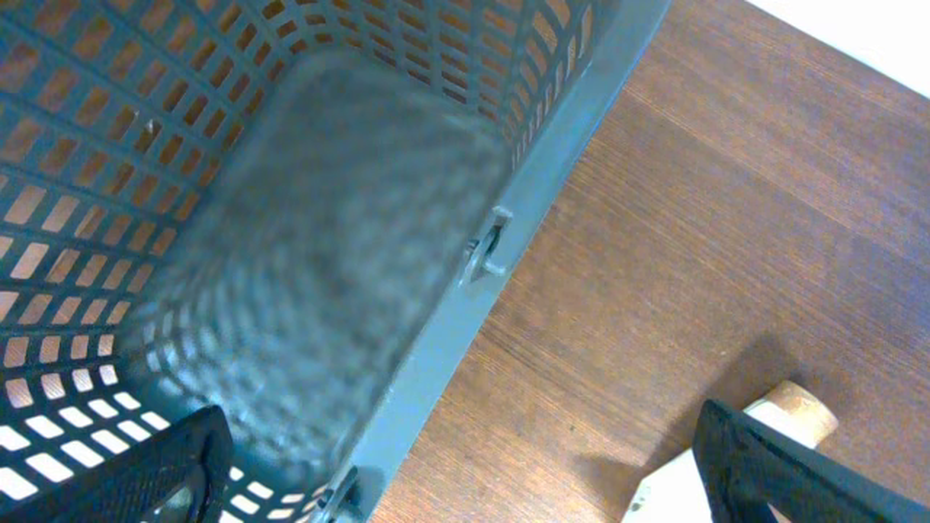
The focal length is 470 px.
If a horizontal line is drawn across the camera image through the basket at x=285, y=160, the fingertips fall below it.
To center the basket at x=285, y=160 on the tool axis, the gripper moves 16cm to the left and 3cm down.
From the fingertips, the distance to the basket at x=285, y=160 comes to 39cm.
